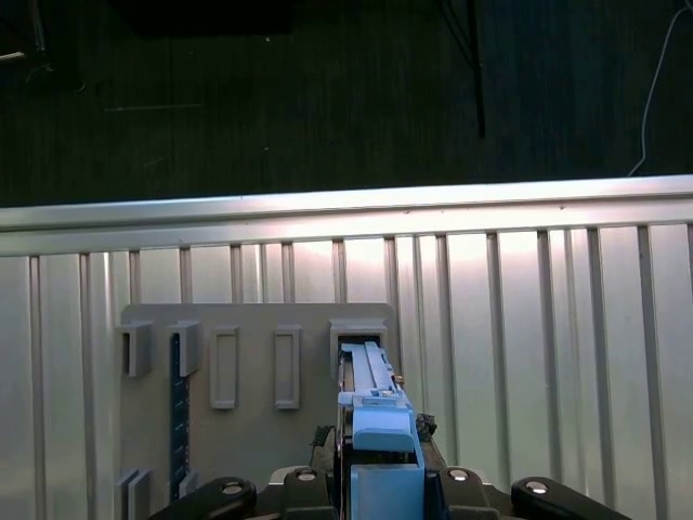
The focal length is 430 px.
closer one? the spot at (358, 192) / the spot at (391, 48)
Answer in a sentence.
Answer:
Of the spot at (358, 192) and the spot at (391, 48), the one in front from the camera's view is the spot at (358, 192).
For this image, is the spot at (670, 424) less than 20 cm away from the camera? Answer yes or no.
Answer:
no
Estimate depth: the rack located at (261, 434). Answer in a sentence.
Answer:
The rack located at (261, 434) is at a depth of 31.8 cm.
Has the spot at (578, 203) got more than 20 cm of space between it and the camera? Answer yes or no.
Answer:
yes
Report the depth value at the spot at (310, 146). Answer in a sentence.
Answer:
As far as I can tell, the spot at (310, 146) is 114.5 cm from the camera.
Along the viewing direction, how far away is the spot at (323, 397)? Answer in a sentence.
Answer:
The distance from the camera to the spot at (323, 397) is 31.9 cm.
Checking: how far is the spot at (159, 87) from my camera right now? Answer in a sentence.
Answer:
Relative to the camera, the spot at (159, 87) sits at a depth of 114.5 cm.
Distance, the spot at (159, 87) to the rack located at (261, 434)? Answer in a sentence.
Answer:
The straight-line distance between the spot at (159, 87) and the rack located at (261, 434) is 111.4 cm.
